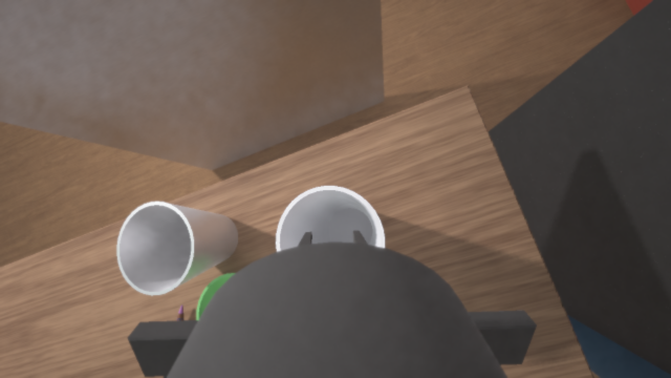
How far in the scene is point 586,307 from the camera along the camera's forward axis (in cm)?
52.2

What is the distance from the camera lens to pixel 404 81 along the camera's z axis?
43.20 inches

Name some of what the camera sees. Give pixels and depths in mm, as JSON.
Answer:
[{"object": "cup", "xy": [328, 219], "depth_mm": 293}]

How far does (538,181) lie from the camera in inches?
21.03

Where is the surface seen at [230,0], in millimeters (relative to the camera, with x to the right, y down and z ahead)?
(-193, -345, 470)

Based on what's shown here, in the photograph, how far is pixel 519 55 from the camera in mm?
1014

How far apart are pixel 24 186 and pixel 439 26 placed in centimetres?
238.8

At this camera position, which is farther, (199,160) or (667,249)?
(199,160)

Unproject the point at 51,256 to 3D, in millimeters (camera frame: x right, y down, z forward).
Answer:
(-427, 102, 386)

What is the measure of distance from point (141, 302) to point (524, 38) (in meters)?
1.43

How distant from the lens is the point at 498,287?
0.26 m

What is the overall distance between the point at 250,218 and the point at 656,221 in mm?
515

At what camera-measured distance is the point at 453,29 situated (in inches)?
42.27

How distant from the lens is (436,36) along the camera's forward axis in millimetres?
1085

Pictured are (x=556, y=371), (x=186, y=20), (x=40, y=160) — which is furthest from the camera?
(x=40, y=160)

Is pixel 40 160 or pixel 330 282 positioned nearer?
pixel 330 282

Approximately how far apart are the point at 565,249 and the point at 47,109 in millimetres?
1162

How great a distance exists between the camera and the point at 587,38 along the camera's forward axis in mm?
970
